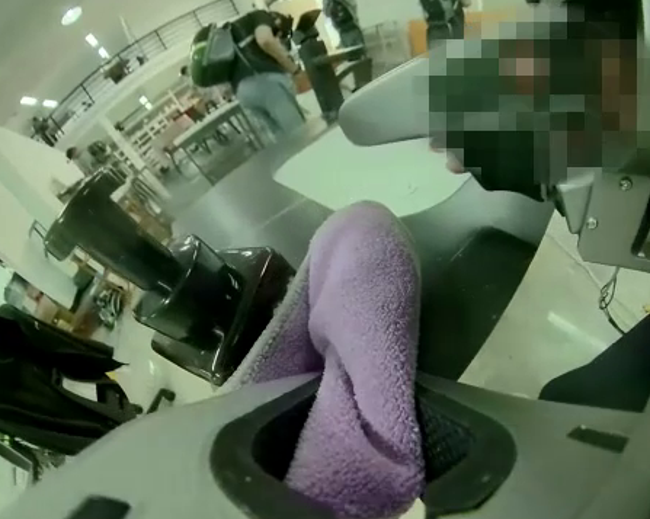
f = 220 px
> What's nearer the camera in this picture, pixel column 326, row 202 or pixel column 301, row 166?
The nearer one is pixel column 326, row 202.
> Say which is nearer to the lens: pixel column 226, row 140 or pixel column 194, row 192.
That's pixel column 194, row 192.
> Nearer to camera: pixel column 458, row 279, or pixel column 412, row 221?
Pixel column 458, row 279 is closer to the camera.
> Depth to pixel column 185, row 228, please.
Approximately 35.1 centimeters.
